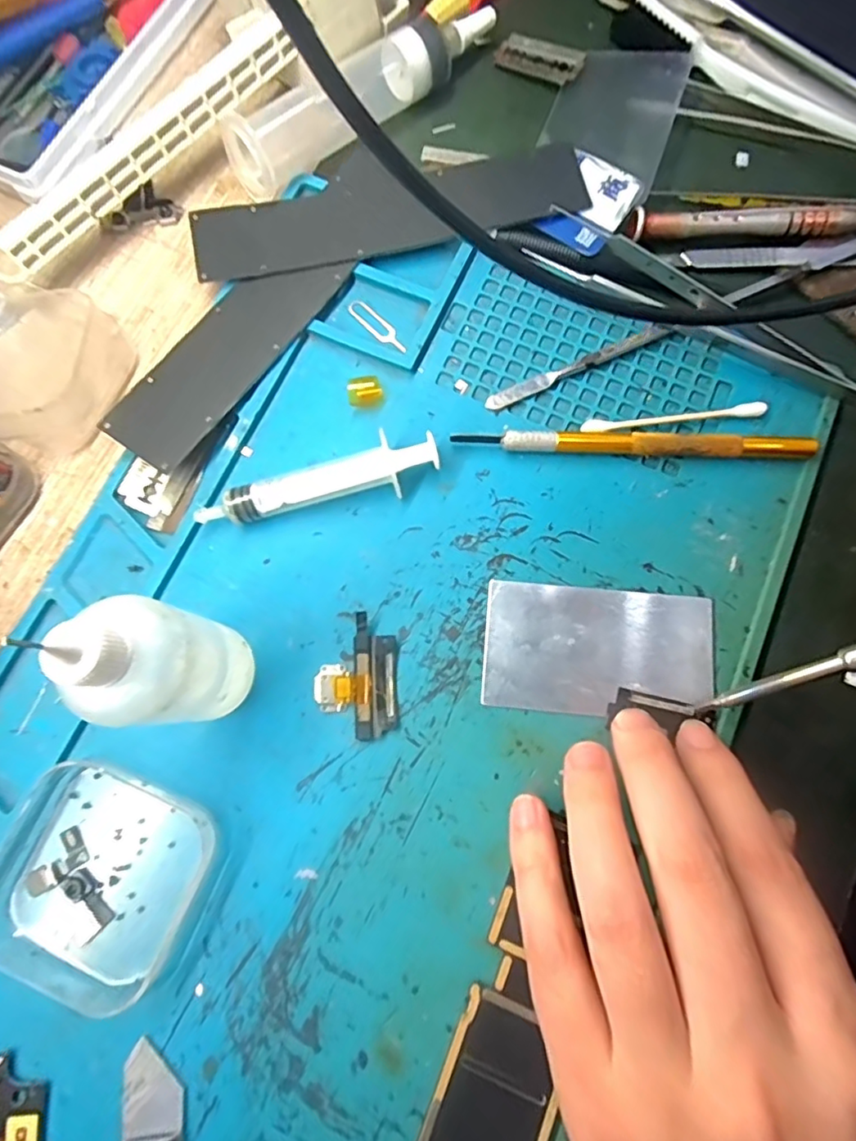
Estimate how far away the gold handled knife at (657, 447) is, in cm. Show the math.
Edge pixels: (450, 440), (818, 449)
Real size parallel to the image plane: about 14.1 cm
Size in the image = sqrt((818 - 450)^2 + (449 - 440)^2) = 368 px
Focal length: about 560 px
Distance = focal length * real size / size in the image = 560 * 14.1 / 368 = 21.5 cm
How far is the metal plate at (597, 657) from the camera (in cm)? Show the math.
Edge pixels: (484, 644), (713, 662)
Real size parallel to the image plane: about 8.2 cm
Size in the image = sqrt((713 - 484)^2 + (662 - 644)^2) = 230 px
Distance = focal length * real size / size in the image = 560 * 8.2 / 230 = 20.0 cm
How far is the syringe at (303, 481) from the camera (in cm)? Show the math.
Edge pixels: (206, 507), (440, 468)
Real size parallel to the image plane: about 9.0 cm
Size in the image = sqrt((440 - 206)^2 + (507 - 468)^2) = 237 px
Distance = focal length * real size / size in the image = 560 * 9.0 / 237 = 21.3 cm
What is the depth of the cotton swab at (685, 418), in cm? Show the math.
Edge pixels: (579, 429), (768, 408)
Real size parallel to the image plane: about 7.4 cm
Size in the image = sqrt((768 - 579)^2 + (429 - 408)^2) = 190 px
Distance = focal length * real size / size in the image = 560 * 7.4 / 190 = 21.8 cm
